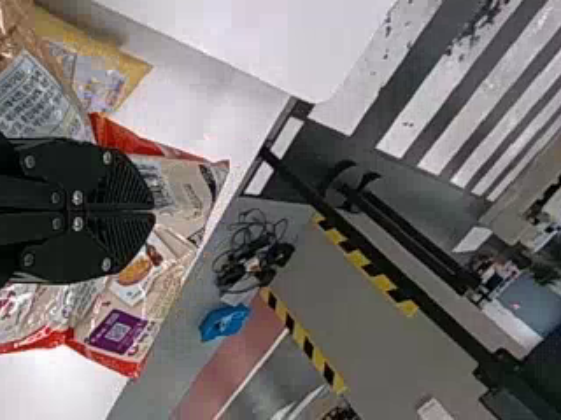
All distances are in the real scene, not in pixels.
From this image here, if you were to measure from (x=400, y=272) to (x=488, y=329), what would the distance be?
1437 mm

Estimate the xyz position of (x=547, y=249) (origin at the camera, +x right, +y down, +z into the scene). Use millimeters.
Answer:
(8201, 1213, 11773)

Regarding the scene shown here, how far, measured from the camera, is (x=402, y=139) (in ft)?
7.950

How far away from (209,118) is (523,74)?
3344 millimetres

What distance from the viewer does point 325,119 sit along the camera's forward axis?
1.787 m

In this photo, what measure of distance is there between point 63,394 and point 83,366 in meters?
0.069

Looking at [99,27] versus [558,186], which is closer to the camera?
[99,27]

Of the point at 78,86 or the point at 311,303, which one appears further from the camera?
the point at 311,303

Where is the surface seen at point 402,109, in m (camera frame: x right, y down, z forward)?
(0.693, -0.576, 2.178)

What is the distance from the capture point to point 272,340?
137.70 inches

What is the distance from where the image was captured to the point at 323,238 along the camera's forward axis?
2.267m

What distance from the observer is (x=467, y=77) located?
241.8cm

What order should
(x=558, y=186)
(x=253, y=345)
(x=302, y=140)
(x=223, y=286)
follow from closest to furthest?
(x=302, y=140)
(x=223, y=286)
(x=253, y=345)
(x=558, y=186)

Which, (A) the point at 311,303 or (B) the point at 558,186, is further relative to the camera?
(B) the point at 558,186

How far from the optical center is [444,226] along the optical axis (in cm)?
465.2

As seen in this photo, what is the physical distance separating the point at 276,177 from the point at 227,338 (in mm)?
1489

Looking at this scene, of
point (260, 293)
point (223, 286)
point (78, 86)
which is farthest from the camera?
point (260, 293)

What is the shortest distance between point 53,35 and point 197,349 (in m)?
2.591

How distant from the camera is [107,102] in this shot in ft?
1.008

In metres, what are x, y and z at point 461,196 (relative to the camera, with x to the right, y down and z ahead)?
(2.010, -0.146, 4.250)

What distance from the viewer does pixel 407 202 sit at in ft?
10.656

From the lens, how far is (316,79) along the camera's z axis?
437mm

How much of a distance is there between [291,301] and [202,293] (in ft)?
1.848
